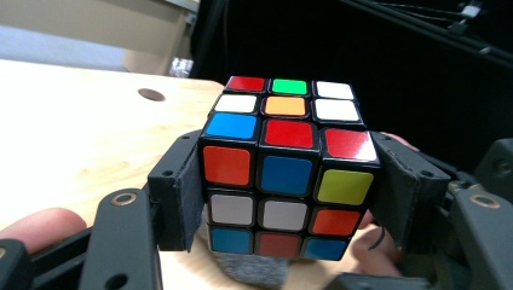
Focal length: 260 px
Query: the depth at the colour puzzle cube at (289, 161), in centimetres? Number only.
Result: 8.5
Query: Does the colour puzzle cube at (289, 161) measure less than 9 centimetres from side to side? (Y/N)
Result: Y
